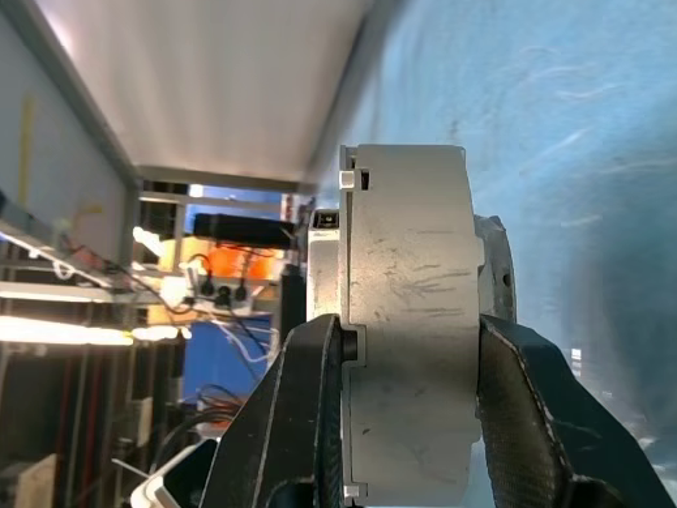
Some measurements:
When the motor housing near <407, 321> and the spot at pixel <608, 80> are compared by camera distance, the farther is the spot at pixel <608, 80>.
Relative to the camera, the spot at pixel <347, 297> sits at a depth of 93 mm.
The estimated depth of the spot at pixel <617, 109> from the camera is 157 mm.
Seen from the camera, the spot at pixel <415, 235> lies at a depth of 96 mm.
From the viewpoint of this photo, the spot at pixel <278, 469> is 61 mm away.
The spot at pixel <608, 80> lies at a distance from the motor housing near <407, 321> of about 123 mm.
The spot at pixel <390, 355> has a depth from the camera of 91 mm.
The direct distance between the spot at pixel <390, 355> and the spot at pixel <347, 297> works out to 13 mm.
